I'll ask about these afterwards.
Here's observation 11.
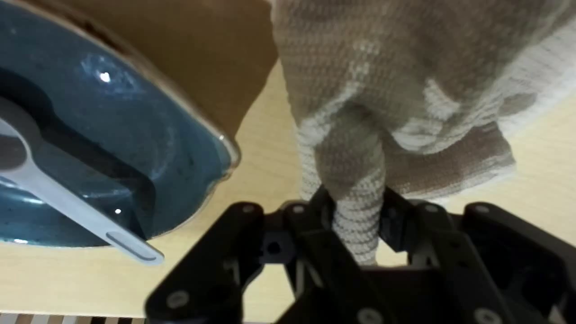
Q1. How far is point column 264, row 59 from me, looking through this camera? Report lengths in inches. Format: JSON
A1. {"answer_in": 6.4}

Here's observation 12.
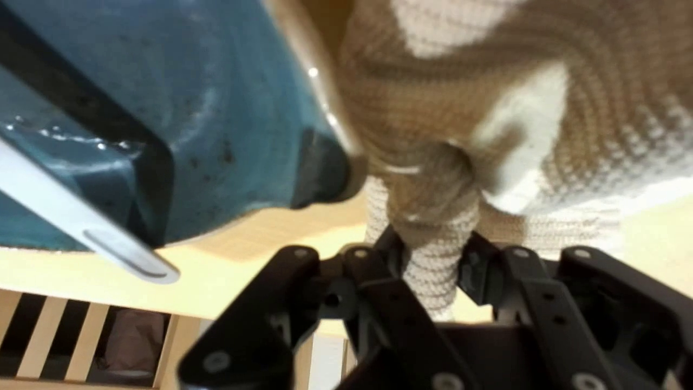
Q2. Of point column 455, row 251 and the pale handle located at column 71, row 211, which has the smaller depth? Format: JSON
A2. {"answer": "pale handle located at column 71, row 211"}

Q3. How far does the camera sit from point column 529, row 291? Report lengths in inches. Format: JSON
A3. {"answer_in": 3.9}

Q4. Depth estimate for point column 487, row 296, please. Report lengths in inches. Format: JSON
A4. {"answer_in": 4.1}

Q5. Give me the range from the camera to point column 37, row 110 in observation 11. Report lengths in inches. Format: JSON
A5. {"answer_in": 6.8}

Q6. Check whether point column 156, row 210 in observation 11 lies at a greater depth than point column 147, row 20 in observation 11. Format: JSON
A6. {"answer": true}

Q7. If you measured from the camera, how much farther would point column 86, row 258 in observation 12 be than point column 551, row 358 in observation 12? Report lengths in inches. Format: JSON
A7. {"answer_in": 7.7}

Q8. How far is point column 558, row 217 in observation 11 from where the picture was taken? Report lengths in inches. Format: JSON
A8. {"answer_in": 13.0}

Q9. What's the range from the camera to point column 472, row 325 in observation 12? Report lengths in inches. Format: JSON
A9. {"answer_in": 3.8}

